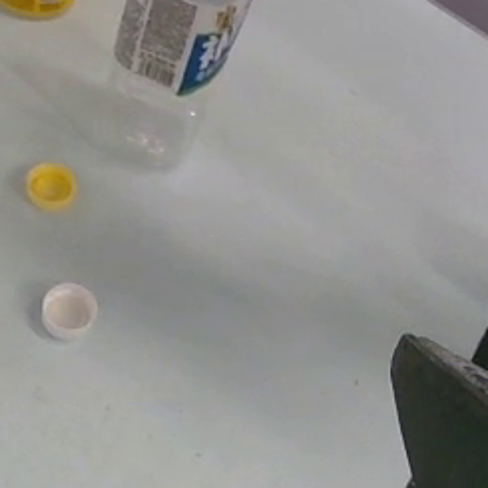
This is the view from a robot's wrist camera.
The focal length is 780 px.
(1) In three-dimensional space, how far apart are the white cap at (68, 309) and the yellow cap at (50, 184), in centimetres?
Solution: roughly 9.1 cm
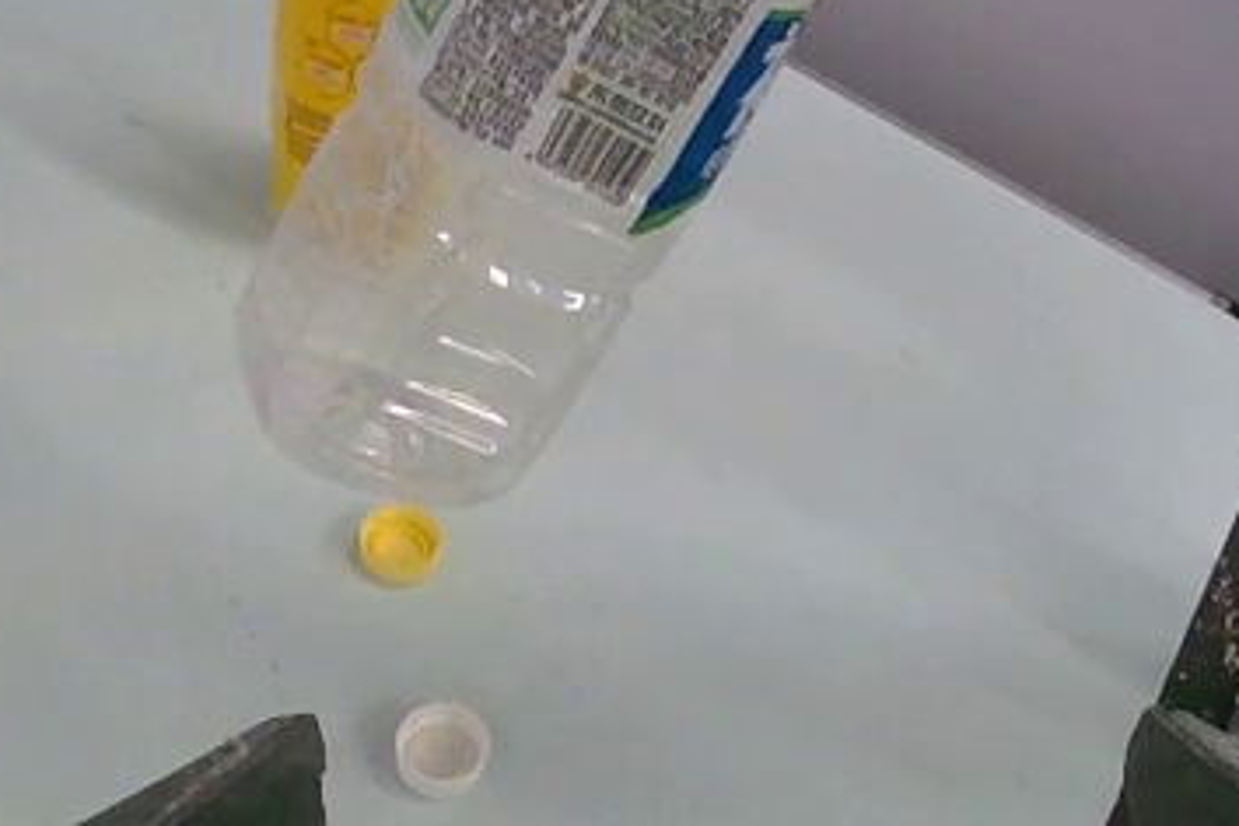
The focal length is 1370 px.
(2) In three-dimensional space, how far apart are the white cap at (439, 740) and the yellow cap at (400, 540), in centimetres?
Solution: roughly 8.6 cm
